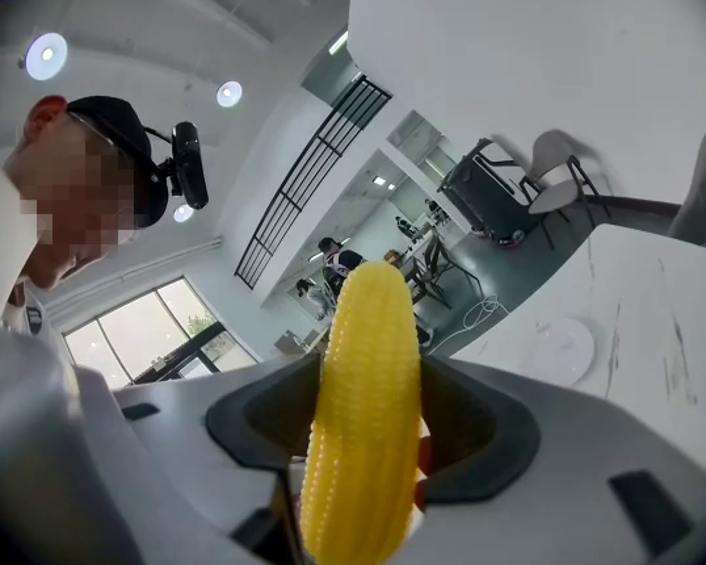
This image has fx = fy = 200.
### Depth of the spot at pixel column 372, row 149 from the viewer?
Roughly 320.1 cm from the viewpoint.

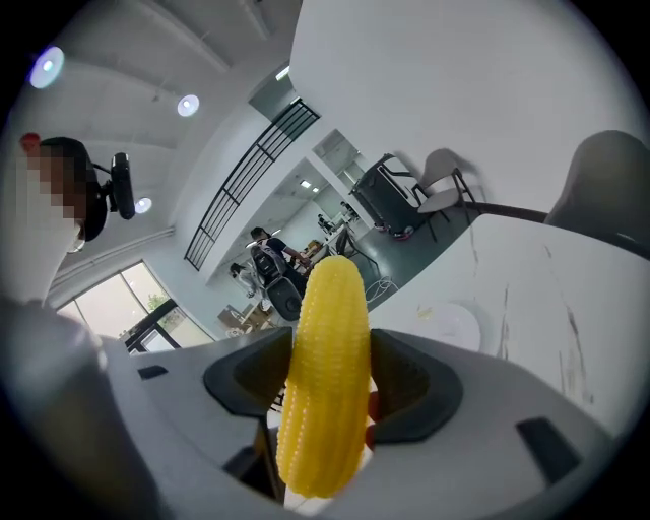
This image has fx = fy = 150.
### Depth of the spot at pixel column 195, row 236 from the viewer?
Roughly 422.1 cm from the viewpoint.

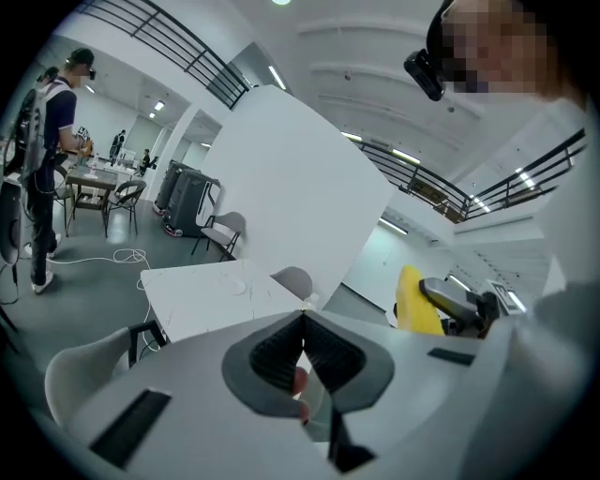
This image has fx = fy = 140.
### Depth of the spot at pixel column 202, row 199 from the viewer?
Roughly 197.4 cm from the viewpoint.

